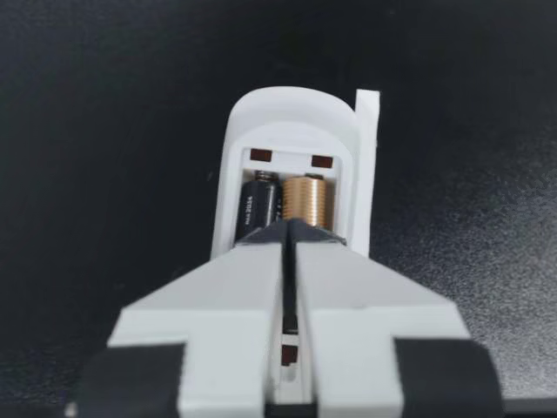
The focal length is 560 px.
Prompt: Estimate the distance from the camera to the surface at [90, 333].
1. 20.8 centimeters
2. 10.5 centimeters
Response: 1.

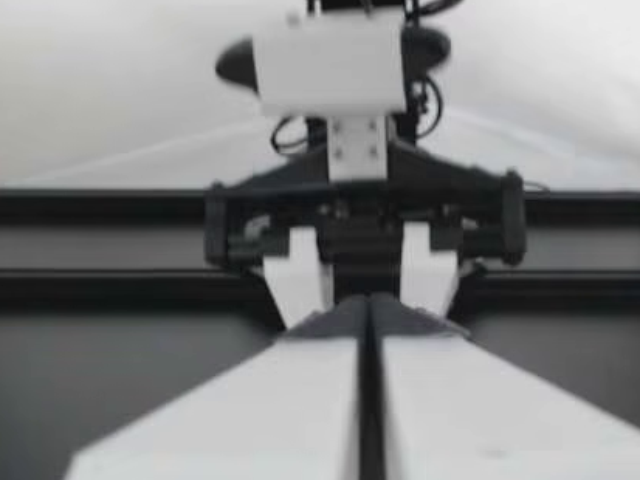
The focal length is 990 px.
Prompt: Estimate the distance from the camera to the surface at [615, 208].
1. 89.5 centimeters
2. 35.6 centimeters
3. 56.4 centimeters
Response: 1.

